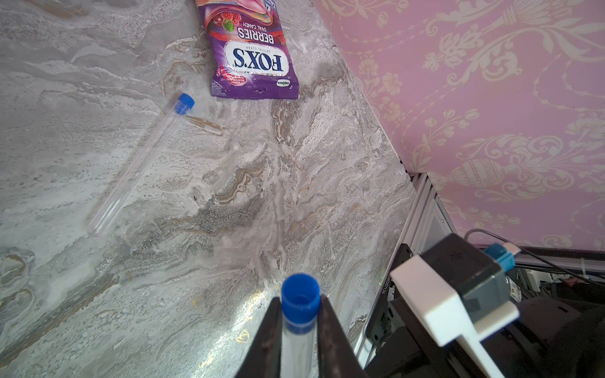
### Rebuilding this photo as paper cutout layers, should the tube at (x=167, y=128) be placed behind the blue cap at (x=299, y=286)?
yes

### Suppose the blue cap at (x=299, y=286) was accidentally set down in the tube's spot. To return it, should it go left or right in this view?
right

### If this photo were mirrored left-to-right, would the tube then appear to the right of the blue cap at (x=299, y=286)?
yes

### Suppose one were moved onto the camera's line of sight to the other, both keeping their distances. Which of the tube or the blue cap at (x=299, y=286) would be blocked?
the tube

